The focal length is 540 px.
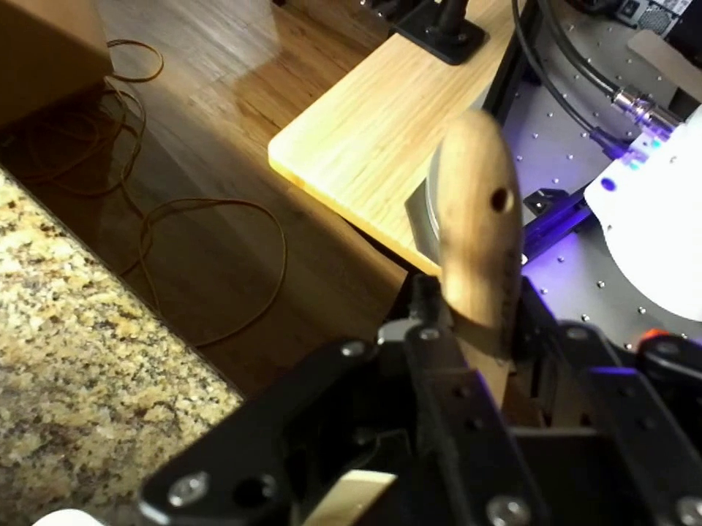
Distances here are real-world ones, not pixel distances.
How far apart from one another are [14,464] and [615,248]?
0.468 meters

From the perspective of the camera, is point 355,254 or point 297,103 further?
point 297,103

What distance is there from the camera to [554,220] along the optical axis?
0.452m

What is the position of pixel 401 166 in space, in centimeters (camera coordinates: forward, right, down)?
(49.6, 4.7, -8.9)

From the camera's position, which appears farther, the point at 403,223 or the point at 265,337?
the point at 265,337

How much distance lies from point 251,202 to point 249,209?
0.023m

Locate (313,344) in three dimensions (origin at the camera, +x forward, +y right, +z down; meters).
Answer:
(1.341, -0.093, 0.203)

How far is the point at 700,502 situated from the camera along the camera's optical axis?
0.071 metres

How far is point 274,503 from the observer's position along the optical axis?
8.2 centimetres

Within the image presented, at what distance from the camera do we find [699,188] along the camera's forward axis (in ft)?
1.201

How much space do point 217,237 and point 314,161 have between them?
39.97 inches

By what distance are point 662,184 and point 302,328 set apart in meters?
1.049

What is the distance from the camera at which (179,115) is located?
5.352 ft

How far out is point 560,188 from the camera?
47.4 centimetres

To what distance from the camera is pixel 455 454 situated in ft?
0.270

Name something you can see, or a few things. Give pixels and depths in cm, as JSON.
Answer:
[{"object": "granite counter", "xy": [41, 329], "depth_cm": 40.6}]

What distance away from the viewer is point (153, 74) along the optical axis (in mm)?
1700
